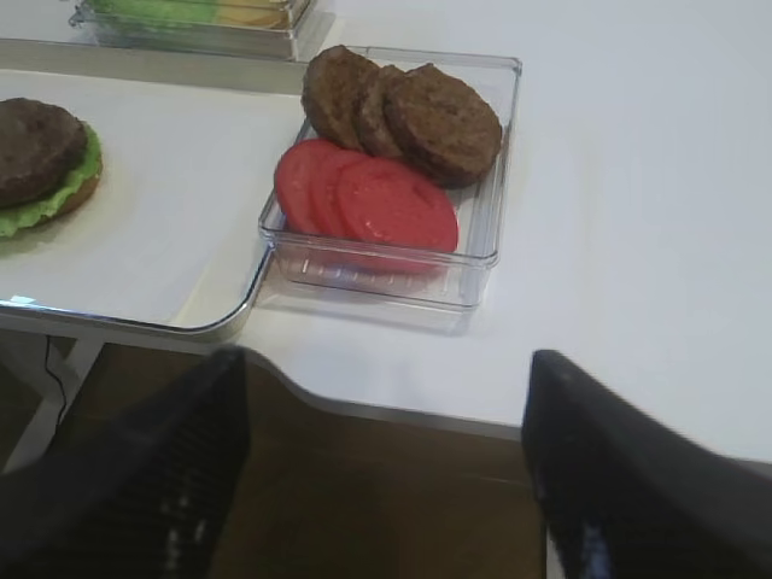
(1) How far does the arm still need to advance before the fingertips are even with the hamburger at pixel 50,150?
Solution: 280 millimeters
(2) Vertically, in the tool's frame, how far is it from the tool tip's line to the brown patty at pixel 446,129?
Solution: Up 12 millimeters
(3) Tool tip moves 680 millimeters along its heading. Still short of the brown patty at pixel 446,129 afterwards? Reply YES or NO.
Solution: NO
(4) Along the line the hand is pointing, how far ahead of the fingertips does the red slice at pixel 298,165 lie?
Solution: 243 millimeters
(5) gripper to the brown patty at pixel 446,129: go left or go right?
Solution: Right
(6) Gripper needs to face the hamburger at pixel 50,150. What's the shift across and up/down?
Solution: Left 215 millimeters, up 0 millimeters
(7) how far sideways is the red slice at pixel 298,165 from the tool tip
Solution: Left 52 millimeters
